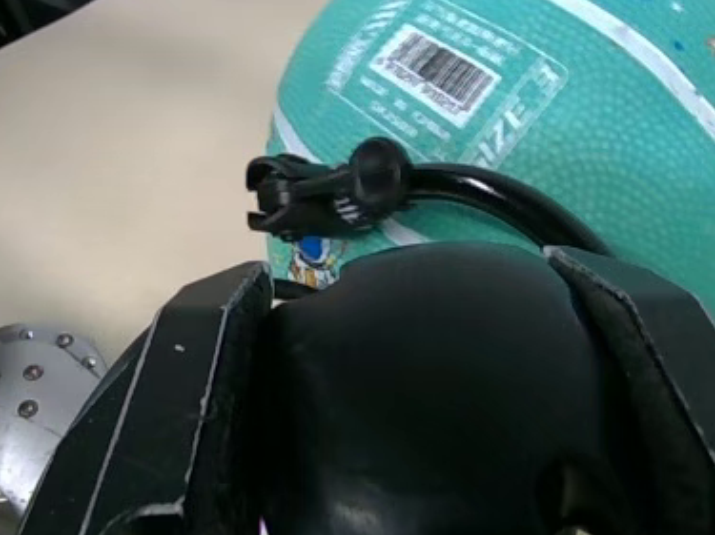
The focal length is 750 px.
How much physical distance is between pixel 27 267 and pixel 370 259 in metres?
0.369

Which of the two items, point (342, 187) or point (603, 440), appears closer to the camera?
point (603, 440)

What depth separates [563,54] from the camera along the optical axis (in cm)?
17.2

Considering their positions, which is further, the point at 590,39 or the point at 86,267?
the point at 86,267

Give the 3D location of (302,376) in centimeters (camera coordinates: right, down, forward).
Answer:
(-0.6, 1.1, 7.6)

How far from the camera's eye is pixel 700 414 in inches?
2.49

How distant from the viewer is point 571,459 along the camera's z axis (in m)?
0.068

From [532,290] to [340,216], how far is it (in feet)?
0.317

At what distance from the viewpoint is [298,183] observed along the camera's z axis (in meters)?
0.173

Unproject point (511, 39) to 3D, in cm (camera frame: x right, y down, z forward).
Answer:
(3.7, -5.4, 17.6)

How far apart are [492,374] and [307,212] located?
0.353 ft

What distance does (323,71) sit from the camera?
0.201 metres

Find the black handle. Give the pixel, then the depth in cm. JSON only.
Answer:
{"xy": [420, 431], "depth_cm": 6.9}

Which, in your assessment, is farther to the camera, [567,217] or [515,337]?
[567,217]

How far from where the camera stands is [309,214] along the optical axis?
17.4 cm

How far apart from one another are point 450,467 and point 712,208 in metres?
0.134

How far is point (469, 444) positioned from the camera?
0.068 meters

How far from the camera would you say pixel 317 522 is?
0.067m
